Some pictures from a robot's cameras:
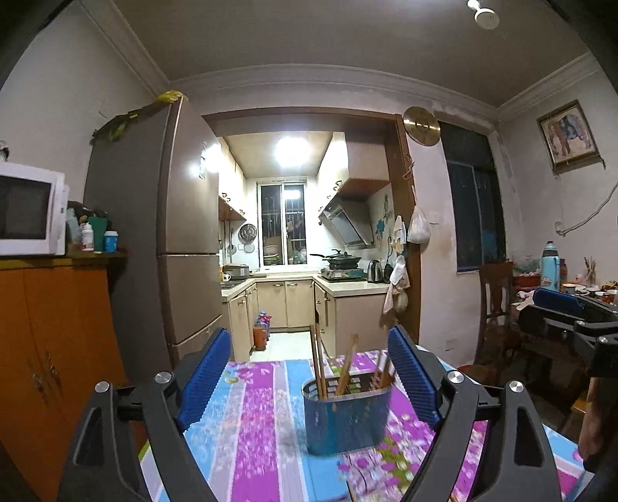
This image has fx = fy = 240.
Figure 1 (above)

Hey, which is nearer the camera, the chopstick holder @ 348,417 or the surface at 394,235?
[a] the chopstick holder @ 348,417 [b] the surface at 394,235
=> a
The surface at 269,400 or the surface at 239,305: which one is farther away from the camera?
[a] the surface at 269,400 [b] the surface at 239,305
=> b
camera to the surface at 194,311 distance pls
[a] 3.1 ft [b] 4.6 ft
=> a
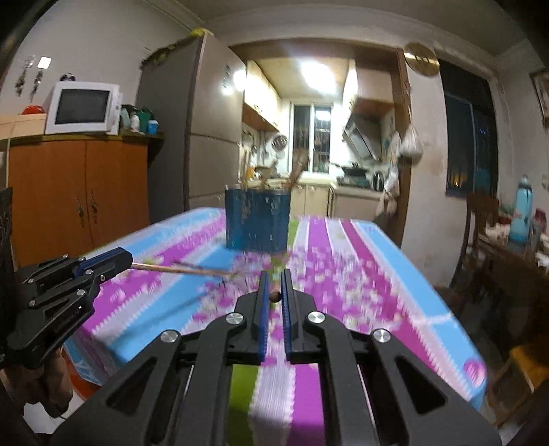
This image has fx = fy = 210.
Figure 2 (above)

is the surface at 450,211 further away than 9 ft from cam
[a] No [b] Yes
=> a
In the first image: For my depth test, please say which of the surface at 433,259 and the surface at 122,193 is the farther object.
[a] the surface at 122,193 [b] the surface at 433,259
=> b
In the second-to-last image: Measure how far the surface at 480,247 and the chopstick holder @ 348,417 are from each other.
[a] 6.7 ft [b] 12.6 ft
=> a
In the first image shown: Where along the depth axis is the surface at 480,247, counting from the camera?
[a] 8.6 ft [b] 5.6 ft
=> b
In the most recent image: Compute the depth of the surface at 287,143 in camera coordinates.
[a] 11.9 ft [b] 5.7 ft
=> a
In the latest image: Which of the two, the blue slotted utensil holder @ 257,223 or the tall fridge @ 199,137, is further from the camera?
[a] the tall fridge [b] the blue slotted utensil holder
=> a
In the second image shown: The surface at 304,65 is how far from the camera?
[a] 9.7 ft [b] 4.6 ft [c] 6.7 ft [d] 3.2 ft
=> c
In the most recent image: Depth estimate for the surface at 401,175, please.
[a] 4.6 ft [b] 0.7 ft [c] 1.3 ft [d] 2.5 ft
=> a
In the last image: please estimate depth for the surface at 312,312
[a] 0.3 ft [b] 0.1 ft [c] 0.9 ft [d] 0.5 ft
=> a
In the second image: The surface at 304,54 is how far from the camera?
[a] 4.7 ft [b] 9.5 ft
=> a
